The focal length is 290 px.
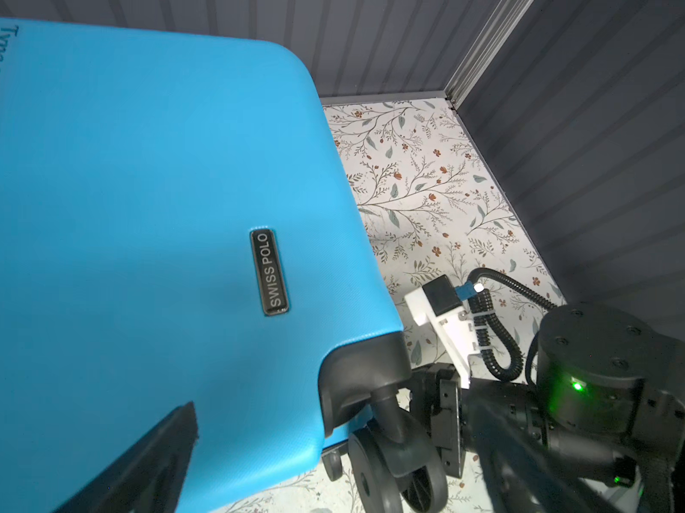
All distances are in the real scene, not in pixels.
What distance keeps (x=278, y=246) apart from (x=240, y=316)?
0.047 meters

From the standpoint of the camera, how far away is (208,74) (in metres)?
0.227

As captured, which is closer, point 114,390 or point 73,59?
point 114,390

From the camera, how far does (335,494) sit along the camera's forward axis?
32.8 cm

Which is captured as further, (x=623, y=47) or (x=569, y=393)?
(x=623, y=47)

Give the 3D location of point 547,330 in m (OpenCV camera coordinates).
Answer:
(0.140, 0.048, 0.201)

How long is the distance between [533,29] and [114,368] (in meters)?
0.764

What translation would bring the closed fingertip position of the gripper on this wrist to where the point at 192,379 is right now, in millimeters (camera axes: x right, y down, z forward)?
(-73, 8, 50)

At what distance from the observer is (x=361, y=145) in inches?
21.31

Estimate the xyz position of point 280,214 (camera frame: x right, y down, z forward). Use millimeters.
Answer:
(-43, -27, 194)

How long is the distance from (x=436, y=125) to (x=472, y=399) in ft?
1.782

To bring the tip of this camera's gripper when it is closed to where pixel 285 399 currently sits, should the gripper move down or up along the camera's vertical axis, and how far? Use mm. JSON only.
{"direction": "down", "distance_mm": 20}

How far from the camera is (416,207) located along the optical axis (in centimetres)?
52.2

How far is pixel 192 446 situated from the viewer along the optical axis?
93mm

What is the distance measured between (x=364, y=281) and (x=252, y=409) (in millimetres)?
96

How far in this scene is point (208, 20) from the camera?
0.400 m

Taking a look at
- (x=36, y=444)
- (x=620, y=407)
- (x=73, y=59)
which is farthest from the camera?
(x=73, y=59)

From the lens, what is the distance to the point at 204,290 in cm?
16.2

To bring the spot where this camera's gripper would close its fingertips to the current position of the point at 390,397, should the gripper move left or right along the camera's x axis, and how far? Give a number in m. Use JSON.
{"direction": "right", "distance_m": 0.032}

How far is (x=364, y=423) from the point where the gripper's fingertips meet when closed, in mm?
120

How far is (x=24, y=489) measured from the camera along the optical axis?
0.114 meters

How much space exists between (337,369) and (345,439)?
0.220 feet

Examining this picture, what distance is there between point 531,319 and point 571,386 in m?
0.363

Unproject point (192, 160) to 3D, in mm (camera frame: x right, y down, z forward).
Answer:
(-102, -61, 191)

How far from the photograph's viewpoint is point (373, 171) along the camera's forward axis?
0.527m

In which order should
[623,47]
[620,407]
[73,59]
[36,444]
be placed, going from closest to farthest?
[36,444] < [620,407] < [73,59] < [623,47]
